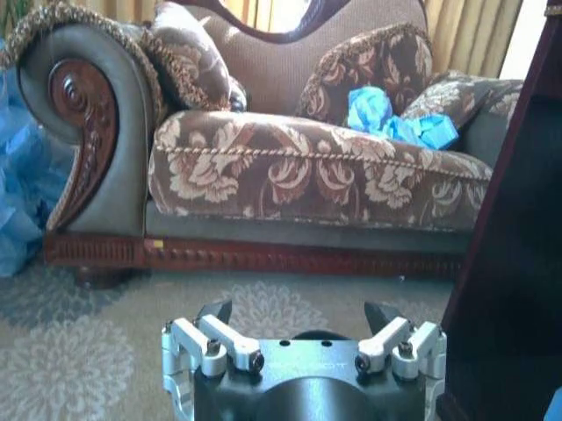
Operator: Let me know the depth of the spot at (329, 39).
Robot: Looks like 172 centimetres.
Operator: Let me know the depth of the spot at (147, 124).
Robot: Looks like 81 centimetres.
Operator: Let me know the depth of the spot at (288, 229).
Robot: Looks like 100 centimetres.
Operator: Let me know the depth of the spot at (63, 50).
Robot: Looks like 70 centimetres.
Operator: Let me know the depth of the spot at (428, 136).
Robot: Looks like 122 centimetres.
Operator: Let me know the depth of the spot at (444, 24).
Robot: Looks like 278 centimetres.
